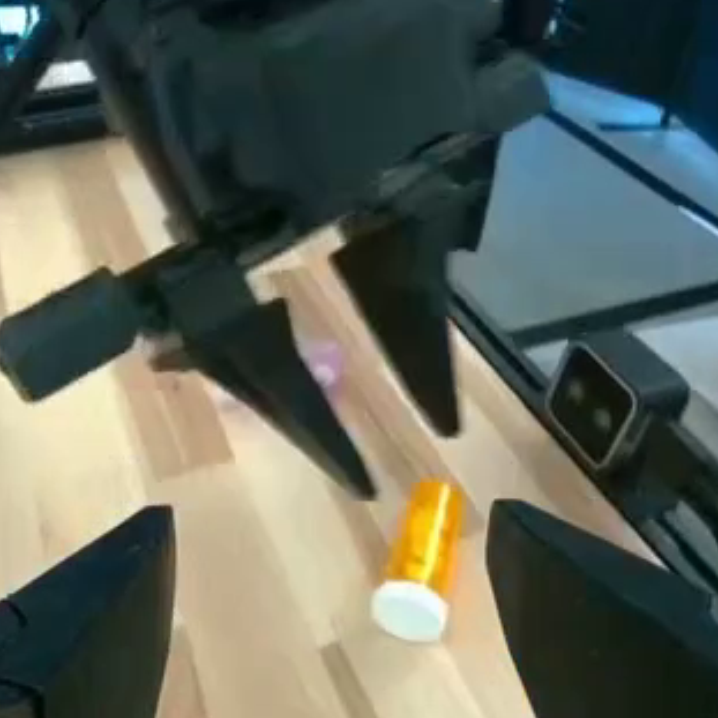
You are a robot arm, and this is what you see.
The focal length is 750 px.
width of the orange medicine bottle at pixel (409, 608) in scene: 2.3 centimetres.
the orange medicine bottle at pixel (409, 608) depth (from camera): 26.7 centimetres.
